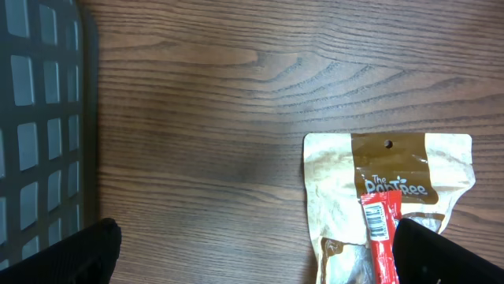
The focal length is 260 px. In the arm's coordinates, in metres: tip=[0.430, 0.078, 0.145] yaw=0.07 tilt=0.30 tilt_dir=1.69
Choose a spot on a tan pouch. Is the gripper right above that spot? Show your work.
Tan pouch: at (417, 164)
Spot straight below the gripper: (253, 152)
Gap right in the image ≈ 0.154 m
Gap up in the image ≈ -0.007 m
Image right, in the arm's axes = (cos(yaw), sin(yaw)) = (cos(0.07), sin(0.07)) = (0.998, 0.070)
Image up, in the arm's axes = (-sin(yaw), cos(yaw)) = (-0.070, 0.998)
Move = gap right × image right + gap up × image up = 0.154 × (0.998, 0.070) + (-0.007) × (-0.070, 0.998) = (0.154, 0.004) m
New position = tip + move = (0.430, 0.078) + (0.154, 0.004) = (0.584, 0.082) m
Distance to move = √(0.154² + 0.004²) = 0.154 m
Lined up (within 0.02 m)? 0.154 ≥ 0.02, so no
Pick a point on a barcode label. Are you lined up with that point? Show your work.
Barcode label: at (373, 209)
Spot straight below the gripper: (253, 152)
Gap right in the image ≈ 0.105 m
Gap up in the image ≈ -0.042 m
Image right, in the arm's axes = (cos(yaw), sin(yaw)) = (cos(0.07), sin(0.07)) = (0.998, 0.070)
Image up, in the arm's axes = (-sin(yaw), cos(yaw)) = (-0.070, 0.998)
Move = gap right × image right + gap up × image up = 0.105 × (0.998, 0.070) + (-0.042) × (-0.070, 0.998) = (0.108, -0.035) m
New position = tip + move = (0.430, 0.078) + (0.108, -0.035) = (0.538, 0.043) m
Distance to move = √(0.108² + (-0.035)²) = 0.114 m
Lined up (within 0.02 m)? 0.114 ≥ 0.02, so no
